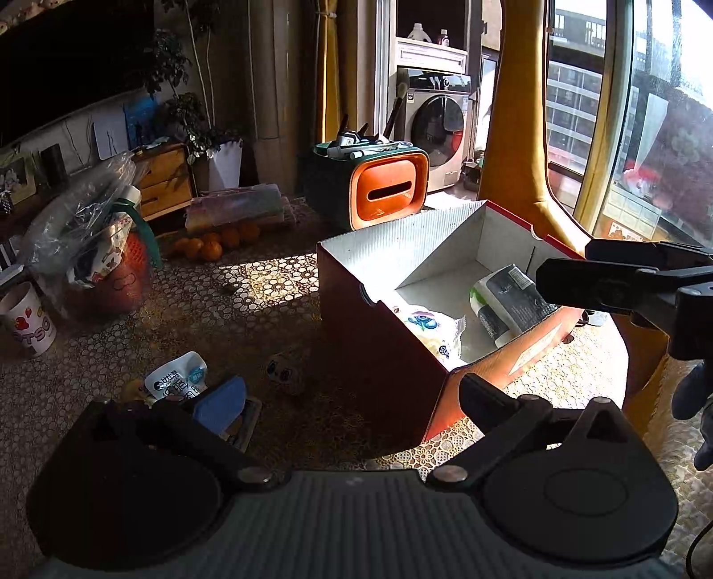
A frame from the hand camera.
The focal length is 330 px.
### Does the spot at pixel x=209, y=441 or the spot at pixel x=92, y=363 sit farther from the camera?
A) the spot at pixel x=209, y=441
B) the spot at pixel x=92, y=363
B

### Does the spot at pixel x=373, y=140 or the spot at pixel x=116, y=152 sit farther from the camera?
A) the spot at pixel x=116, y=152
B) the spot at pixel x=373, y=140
A

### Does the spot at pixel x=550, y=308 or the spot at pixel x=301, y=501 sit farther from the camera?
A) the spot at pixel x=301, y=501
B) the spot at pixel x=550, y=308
B

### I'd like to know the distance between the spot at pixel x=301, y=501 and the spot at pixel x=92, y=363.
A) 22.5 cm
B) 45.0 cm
B

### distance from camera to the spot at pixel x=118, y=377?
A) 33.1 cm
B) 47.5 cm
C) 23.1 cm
A

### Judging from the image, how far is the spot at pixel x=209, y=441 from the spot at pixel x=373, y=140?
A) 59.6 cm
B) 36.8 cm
A

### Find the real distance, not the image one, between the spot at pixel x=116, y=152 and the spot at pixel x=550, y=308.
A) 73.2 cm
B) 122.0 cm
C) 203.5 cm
C

